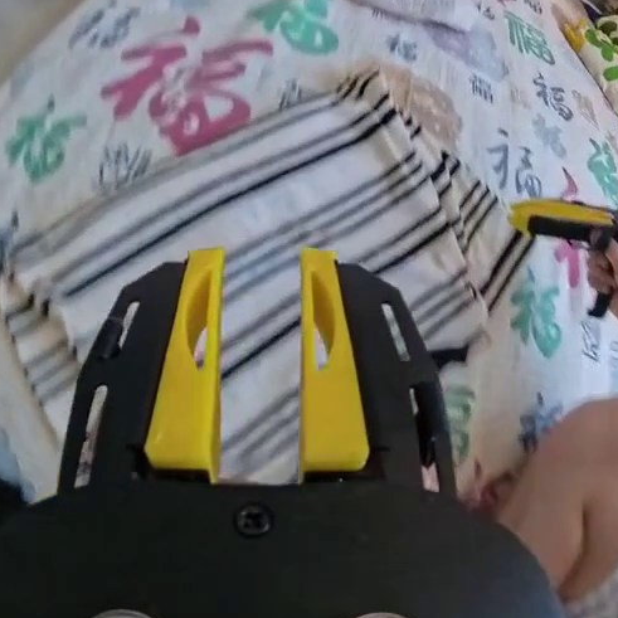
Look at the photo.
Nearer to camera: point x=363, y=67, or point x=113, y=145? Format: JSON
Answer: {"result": "point x=113, y=145"}
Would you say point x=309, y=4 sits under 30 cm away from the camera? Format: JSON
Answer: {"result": false}
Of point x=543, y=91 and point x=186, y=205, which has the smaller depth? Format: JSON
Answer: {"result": "point x=186, y=205"}
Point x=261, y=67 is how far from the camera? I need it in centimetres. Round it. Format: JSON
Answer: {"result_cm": 37}
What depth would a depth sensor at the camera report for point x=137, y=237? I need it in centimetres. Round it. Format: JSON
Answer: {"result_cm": 31}
